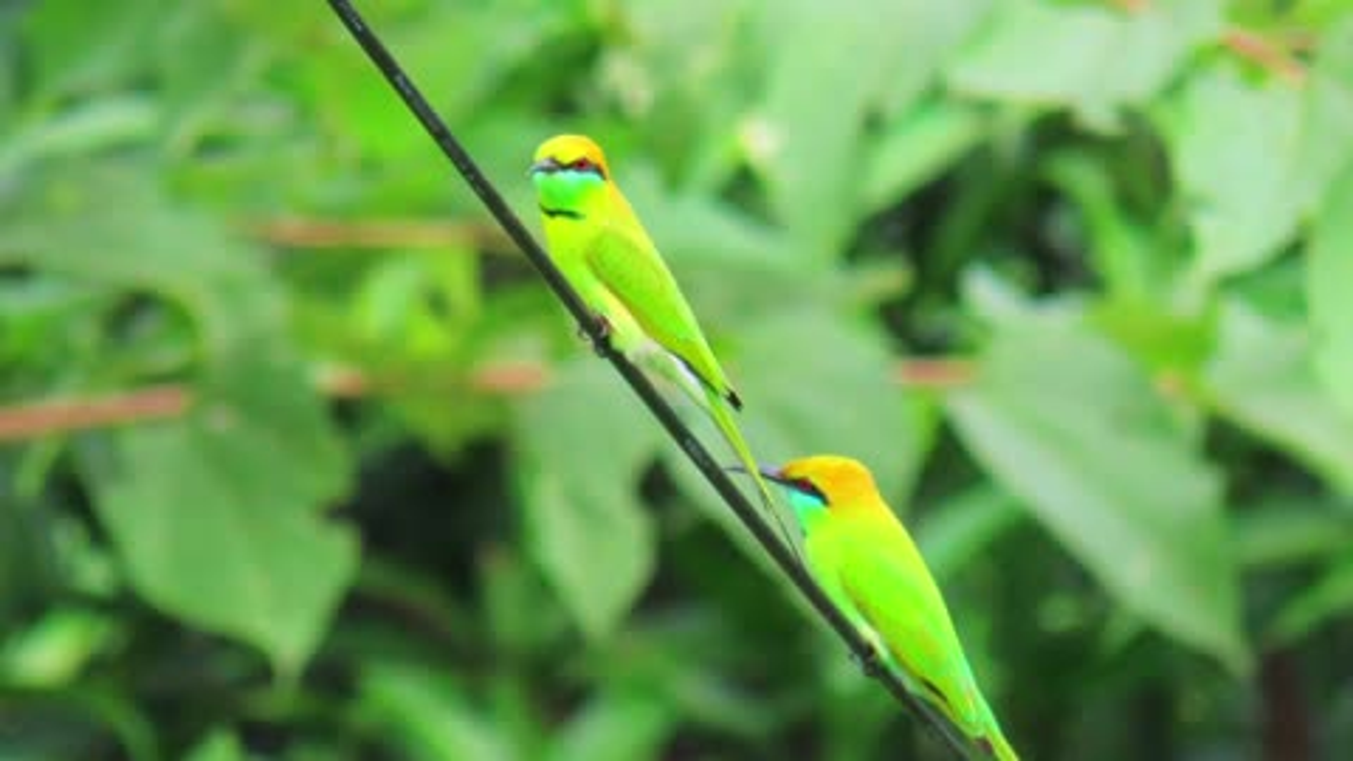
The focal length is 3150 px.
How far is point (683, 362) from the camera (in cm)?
110.7
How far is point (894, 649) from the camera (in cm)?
109.0
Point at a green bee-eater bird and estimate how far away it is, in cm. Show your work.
Position in the image: (629, 280)
Opposite edges: (542, 145), (776, 520)
Apparent size = √((776 − 542)² + (520 − 145)²) = 442 px
Real size ≈ 15.5 cm
Distance from the camera = focal length × real size / apparent size = 3150 × 15.5 / 442 = 110.5 cm
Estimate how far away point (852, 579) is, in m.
1.077
